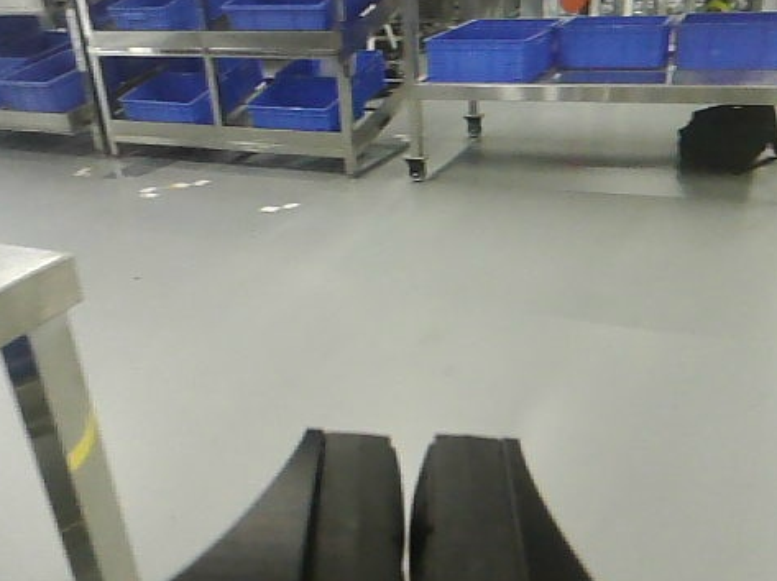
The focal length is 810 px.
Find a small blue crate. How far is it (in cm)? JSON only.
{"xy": [483, 51], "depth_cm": 291.2}
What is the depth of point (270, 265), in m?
2.506
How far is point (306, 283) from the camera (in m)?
2.376
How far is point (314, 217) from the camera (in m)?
2.845
